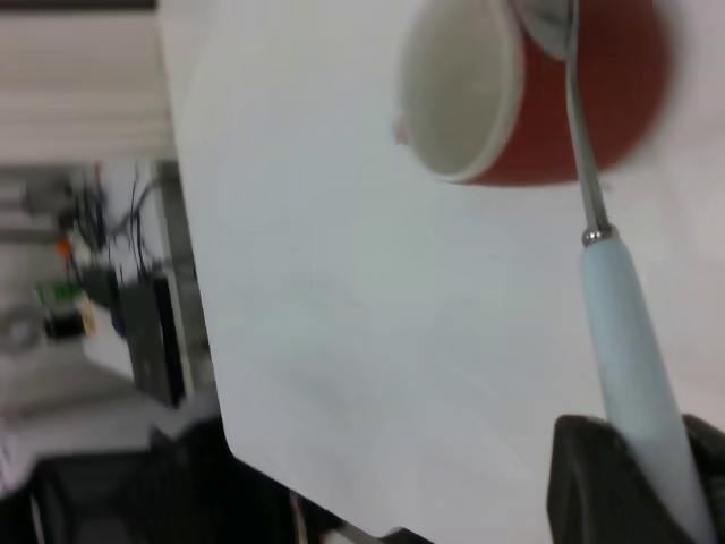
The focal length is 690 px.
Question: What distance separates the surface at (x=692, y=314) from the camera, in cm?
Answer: Approx. 29.5 cm

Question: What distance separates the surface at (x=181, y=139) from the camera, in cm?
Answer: Approx. 85.6 cm

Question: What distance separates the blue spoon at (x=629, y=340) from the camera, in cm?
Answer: Approx. 11.6 cm

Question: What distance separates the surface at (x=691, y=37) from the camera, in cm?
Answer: Approx. 27.8 cm

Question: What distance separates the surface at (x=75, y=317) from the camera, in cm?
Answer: Approx. 224.2 cm

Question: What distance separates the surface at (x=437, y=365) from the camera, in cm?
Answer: Approx. 46.1 cm

